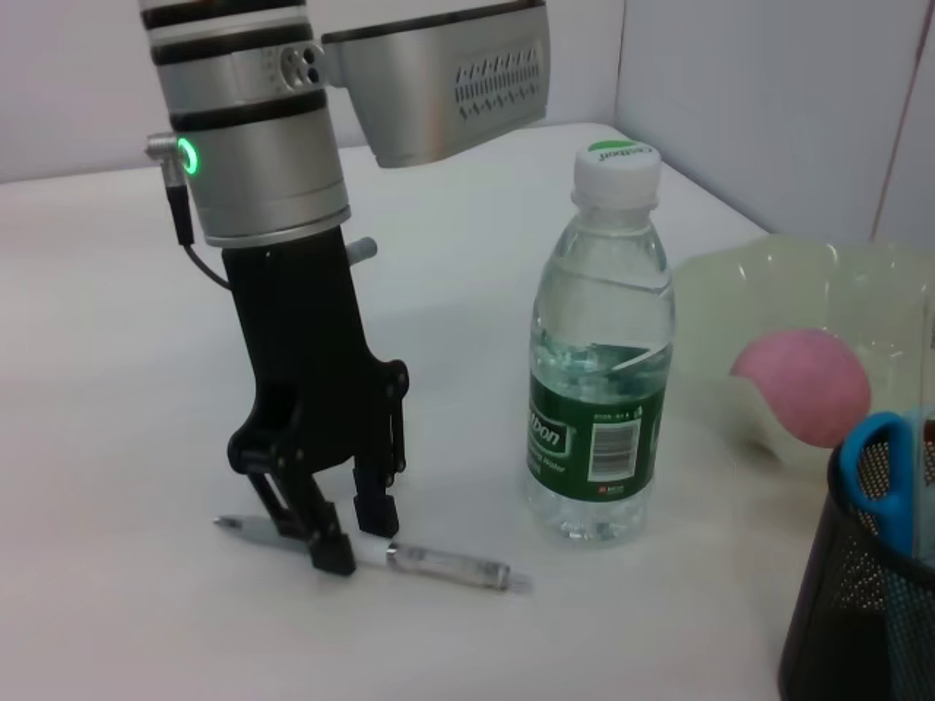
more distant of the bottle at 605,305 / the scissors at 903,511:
The bottle
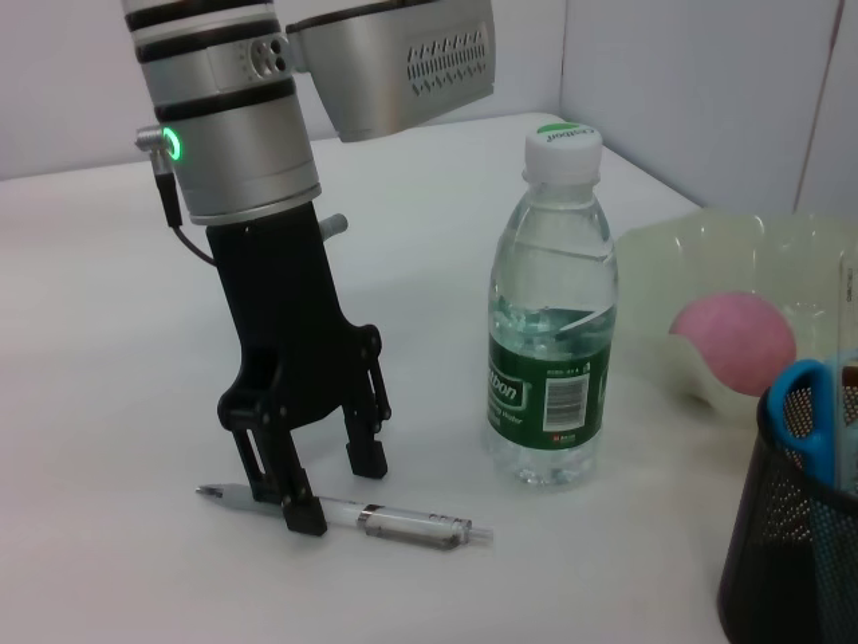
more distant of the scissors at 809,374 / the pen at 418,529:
The pen
